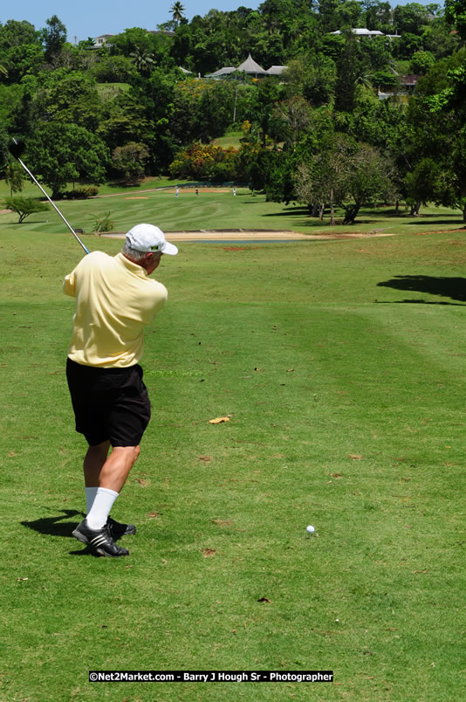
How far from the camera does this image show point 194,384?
1329 cm

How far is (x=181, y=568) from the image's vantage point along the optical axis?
19.5ft

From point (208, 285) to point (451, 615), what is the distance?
95.9 feet

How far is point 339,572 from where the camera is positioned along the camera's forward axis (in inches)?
235

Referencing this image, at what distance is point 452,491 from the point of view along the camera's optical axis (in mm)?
8008

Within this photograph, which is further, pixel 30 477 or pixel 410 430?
pixel 410 430

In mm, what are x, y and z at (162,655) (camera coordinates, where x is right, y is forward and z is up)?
(-405, 4684, -1754)

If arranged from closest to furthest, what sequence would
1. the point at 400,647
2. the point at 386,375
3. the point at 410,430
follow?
the point at 400,647, the point at 410,430, the point at 386,375

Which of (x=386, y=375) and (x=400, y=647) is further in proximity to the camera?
(x=386, y=375)

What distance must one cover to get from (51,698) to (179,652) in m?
0.80

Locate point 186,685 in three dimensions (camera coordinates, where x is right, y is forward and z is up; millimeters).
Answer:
(-255, 4438, -1829)

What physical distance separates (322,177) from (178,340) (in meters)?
56.3

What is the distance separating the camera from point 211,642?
4.86 m

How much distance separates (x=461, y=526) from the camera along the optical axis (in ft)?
23.0

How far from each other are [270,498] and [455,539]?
1.78m

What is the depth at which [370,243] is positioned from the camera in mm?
51500

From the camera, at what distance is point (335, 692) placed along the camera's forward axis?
14.4 feet

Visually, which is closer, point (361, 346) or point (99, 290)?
point (99, 290)

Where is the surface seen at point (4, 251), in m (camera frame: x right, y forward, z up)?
(-11.18, 39.78, 4.85)

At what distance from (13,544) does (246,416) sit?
5267 mm

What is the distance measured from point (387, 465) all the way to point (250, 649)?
14.6 feet

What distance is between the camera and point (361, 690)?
4422 millimetres

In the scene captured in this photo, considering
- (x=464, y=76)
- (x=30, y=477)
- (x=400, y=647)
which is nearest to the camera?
(x=400, y=647)
